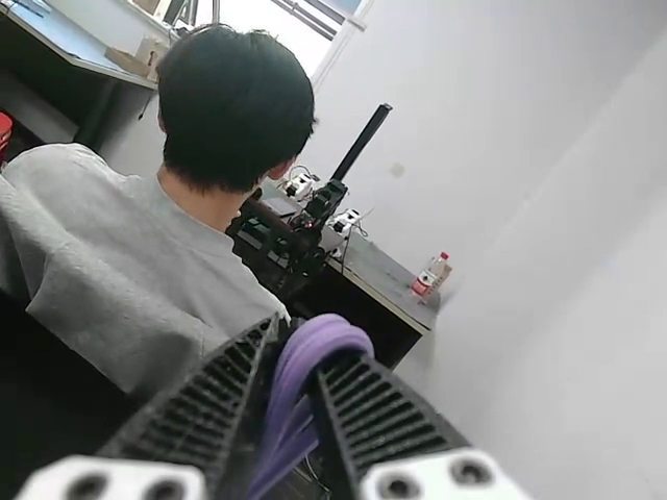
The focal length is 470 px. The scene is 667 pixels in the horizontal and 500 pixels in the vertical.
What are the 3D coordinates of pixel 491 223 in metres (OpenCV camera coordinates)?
(0.759, -0.102, 2.186)

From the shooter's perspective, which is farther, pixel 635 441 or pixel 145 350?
pixel 635 441

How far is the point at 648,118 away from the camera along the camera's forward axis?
1.72 m

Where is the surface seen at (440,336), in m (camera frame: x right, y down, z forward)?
(0.507, 0.410, 2.118)

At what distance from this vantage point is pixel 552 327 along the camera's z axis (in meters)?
1.47

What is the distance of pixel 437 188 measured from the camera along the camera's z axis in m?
2.22

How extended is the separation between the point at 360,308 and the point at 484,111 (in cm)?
104.3

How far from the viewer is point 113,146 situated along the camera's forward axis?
2645 millimetres

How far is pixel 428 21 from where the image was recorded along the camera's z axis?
6.992 feet

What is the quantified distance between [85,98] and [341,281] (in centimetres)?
167.9

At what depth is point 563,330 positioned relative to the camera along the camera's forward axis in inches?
55.77

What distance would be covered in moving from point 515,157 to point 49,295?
2014 mm

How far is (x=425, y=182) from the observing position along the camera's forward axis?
222.6cm

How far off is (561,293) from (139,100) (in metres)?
2.25

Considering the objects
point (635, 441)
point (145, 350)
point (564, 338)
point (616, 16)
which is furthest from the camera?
point (616, 16)

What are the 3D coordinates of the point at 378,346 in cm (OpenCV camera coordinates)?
(22.3, 43.4, 203.1)

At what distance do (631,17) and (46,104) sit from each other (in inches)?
110.71

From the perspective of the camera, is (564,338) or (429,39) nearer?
(564,338)

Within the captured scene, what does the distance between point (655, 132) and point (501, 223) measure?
27.56 inches

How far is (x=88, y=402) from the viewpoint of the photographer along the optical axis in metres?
0.53

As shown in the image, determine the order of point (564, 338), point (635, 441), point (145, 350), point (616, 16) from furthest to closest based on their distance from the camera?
point (616, 16) → point (564, 338) → point (635, 441) → point (145, 350)

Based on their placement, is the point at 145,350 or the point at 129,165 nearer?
the point at 145,350

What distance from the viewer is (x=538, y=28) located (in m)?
2.03
